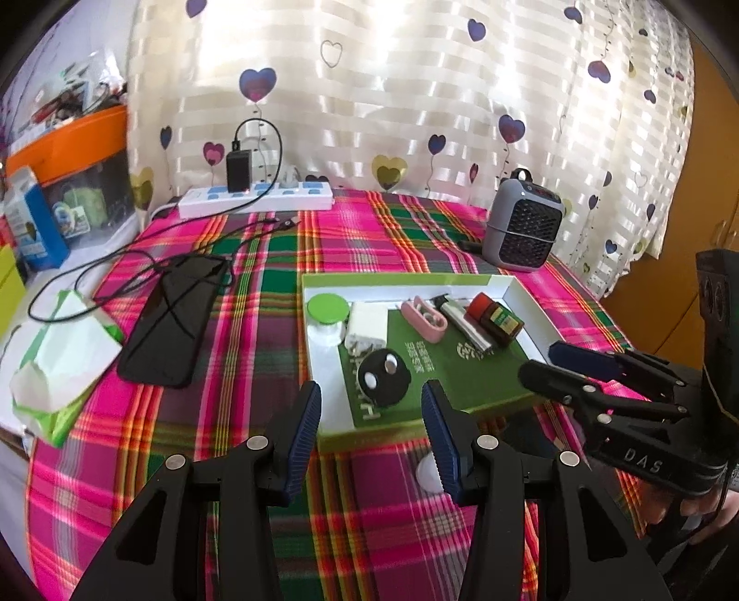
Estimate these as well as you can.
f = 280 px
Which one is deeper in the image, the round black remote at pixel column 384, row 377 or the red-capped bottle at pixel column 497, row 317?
The red-capped bottle is further away.

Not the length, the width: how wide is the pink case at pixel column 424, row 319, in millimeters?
Looks like 26 millimeters.

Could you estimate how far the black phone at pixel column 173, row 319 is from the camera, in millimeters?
Somewhere near 211 millimeters.

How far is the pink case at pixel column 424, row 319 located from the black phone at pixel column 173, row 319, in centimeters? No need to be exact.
About 22 centimeters.

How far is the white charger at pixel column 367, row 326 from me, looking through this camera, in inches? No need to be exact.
The camera is 9 inches from the white charger at pixel column 367, row 326.

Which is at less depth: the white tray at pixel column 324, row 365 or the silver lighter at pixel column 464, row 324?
Should be the white tray.

